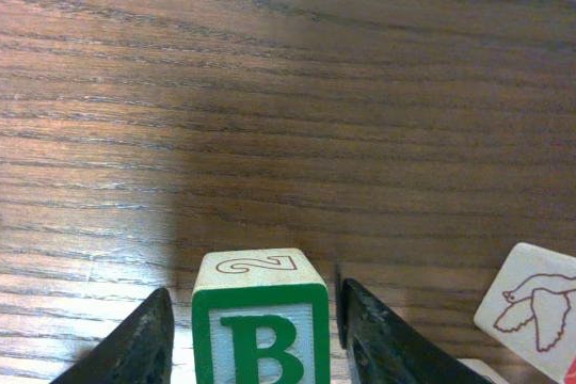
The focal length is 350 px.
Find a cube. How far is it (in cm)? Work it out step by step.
Pixel: (534, 313)
Endpoints: (530, 361), (561, 254)
Size in pixels = √((561 − 530)² + (361 − 254)²) = 111 px
True size ≈ 3.0 cm
Depth = focal length × true size / size in pixels = 350 × 3.0 / 111 = 9.5 cm
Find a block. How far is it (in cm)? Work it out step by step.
Pixel: (259, 294)
Endpoints: (192, 316), (328, 316)
Size in pixels = 328 − 192 = 136 px
True size ≈ 3.0 cm
Depth = focal length × true size / size in pixels = 350 × 3.0 / 136 = 7.7 cm
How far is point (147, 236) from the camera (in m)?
0.104
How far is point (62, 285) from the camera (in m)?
0.104
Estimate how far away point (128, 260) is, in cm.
10.5
